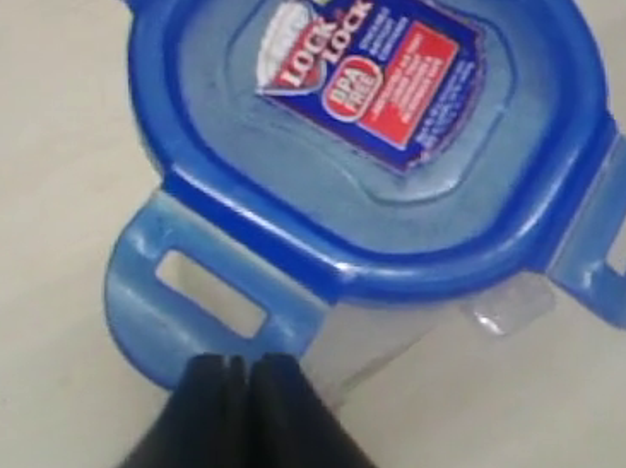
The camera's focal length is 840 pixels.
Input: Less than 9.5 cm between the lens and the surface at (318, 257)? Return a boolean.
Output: false
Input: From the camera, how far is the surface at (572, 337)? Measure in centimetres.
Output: about 33.4 cm
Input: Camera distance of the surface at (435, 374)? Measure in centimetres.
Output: about 31.9 cm
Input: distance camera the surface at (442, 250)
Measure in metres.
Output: about 0.144 m
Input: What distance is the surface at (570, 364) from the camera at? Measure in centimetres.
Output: about 32.9 cm
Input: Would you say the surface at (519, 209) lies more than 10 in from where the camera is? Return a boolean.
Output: false
